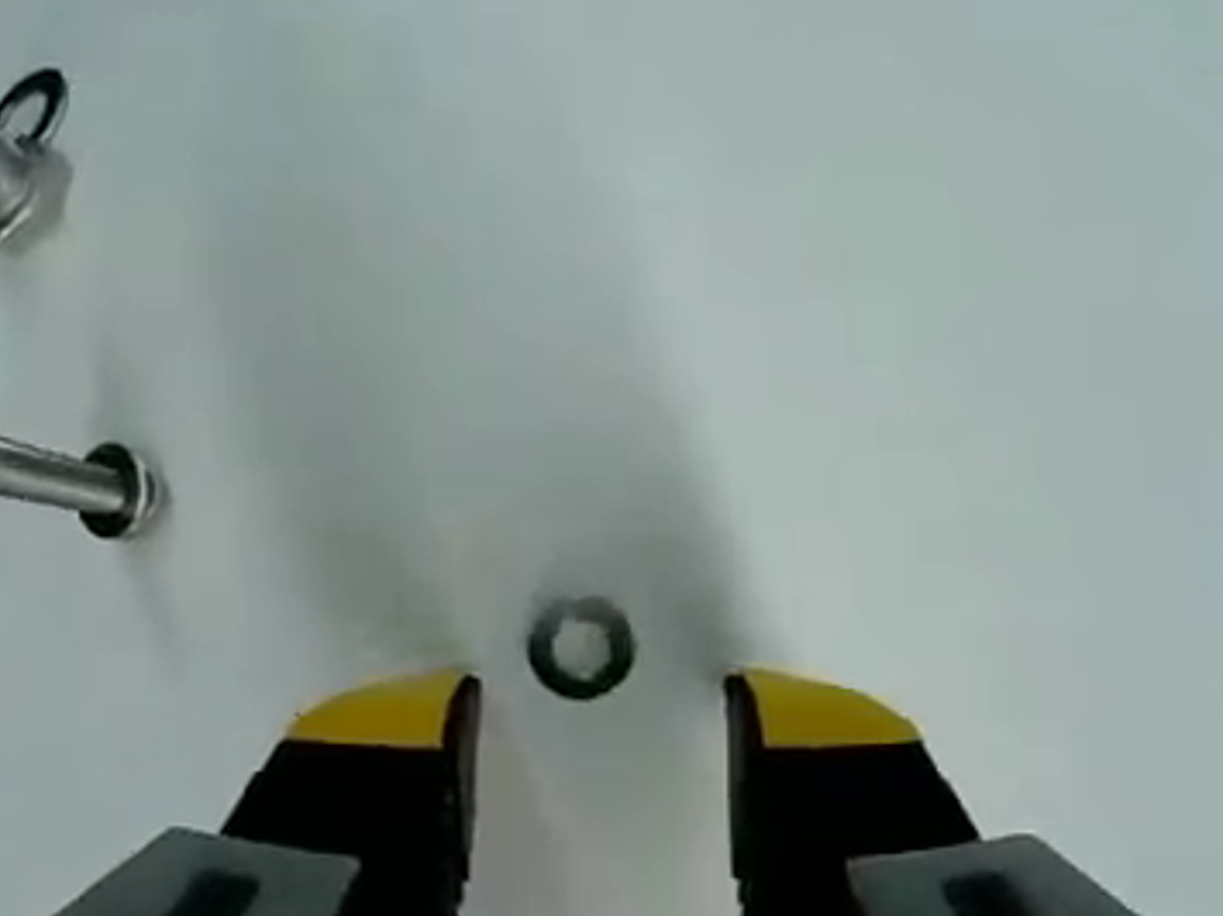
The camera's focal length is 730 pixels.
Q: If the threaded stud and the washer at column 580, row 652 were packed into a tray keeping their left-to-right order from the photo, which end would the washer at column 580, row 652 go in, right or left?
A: Right
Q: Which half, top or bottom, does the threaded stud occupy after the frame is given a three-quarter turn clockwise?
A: Bottom
